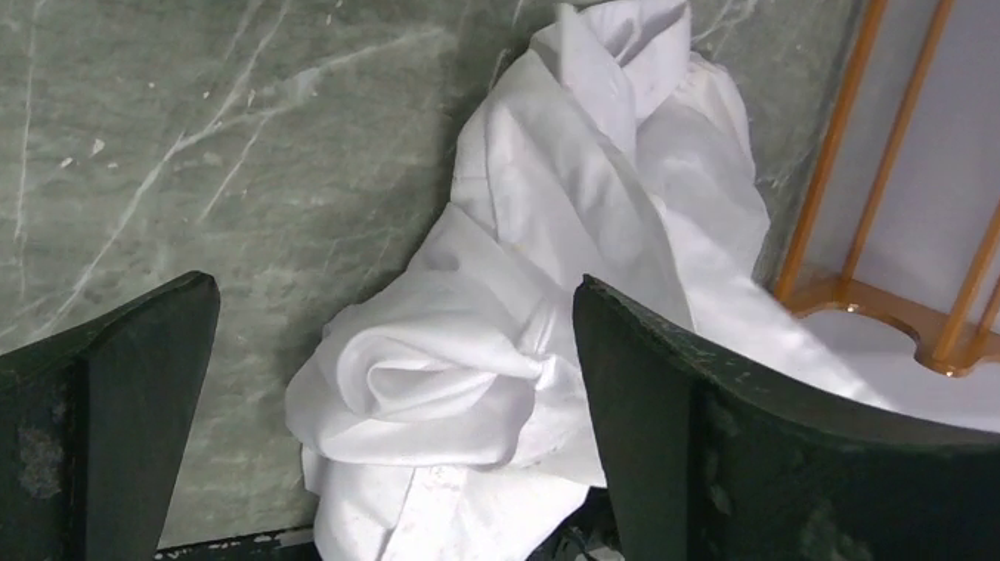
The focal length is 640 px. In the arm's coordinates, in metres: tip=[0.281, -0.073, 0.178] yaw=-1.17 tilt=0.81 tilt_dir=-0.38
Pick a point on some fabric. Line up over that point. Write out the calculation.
Fabric: at (604, 185)
Going straight down, the gripper lands at: (176, 143)
Offset right in the image ≈ 0.163 m
Offset up in the image ≈ -0.022 m
Image right, in the arm's axes = (cos(yaw), sin(yaw)) = (cos(-1.17), sin(-1.17)) = (0.390, -0.921)
Image up, in the arm's axes = (-sin(yaw), cos(yaw)) = (0.921, 0.390)
Move = offset right × image right + offset up × image up = 0.163 × (0.390, -0.921) + (-0.022) × (0.921, 0.390) = (0.043, -0.159) m
Target = tip + move = (0.281, -0.073) + (0.043, -0.159) = (0.324, -0.232) m
Distance to move = √(0.043² + (-0.159)²) = 0.165 m
Lined up before the move (within 0.02 m)? 0.165 ≥ 0.02, so no
